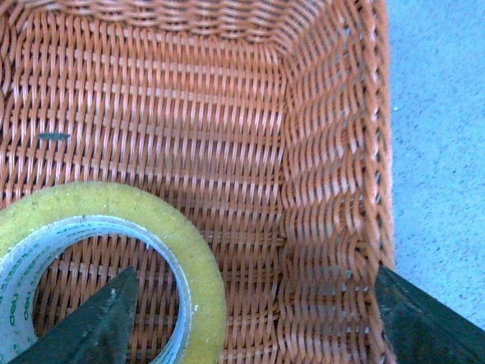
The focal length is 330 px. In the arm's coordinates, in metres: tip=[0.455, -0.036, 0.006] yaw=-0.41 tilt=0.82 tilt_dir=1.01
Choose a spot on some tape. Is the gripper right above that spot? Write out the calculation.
Tape: pixel (197, 271)
Where the gripper would land: (226, 280)
Offset right in the image ≈ -0.011 m
Offset up in the image ≈ 0.004 m
Image right, in the arm's axes = (cos(yaw), sin(yaw)) = (cos(-0.41), sin(-0.41)) = (0.917, -0.399)
Image up, in the arm's axes = (-sin(yaw), cos(yaw)) = (0.399, 0.917)
Move = offset right × image right + offset up × image up = -0.011 × (0.917, -0.399) + 0.004 × (0.399, 0.917) = (-0.008, 0.008) m
Target = tip + move = (0.455, -0.036) + (-0.008, 0.008) = (0.447, -0.028) m
Distance to move = √((-0.008)² + 0.008²) = 0.011 m
Lined up (within 0.02 m)? 0.011 < 0.02, so yes
